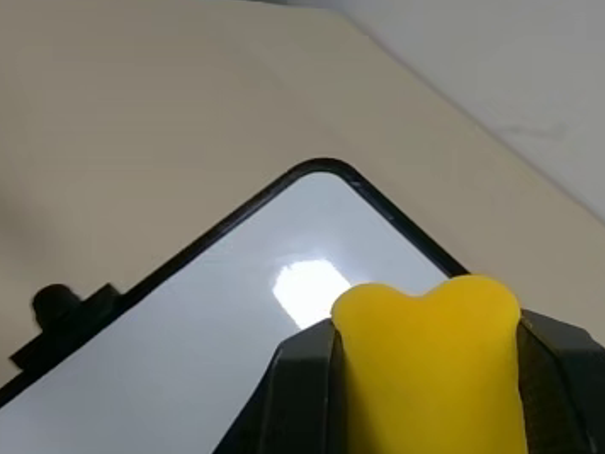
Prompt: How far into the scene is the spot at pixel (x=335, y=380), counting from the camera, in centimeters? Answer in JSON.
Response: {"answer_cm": 8.4}

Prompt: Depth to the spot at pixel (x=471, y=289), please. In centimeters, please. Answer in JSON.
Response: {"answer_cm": 9.9}

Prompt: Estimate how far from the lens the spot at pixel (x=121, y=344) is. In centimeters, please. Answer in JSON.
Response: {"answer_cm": 18.5}

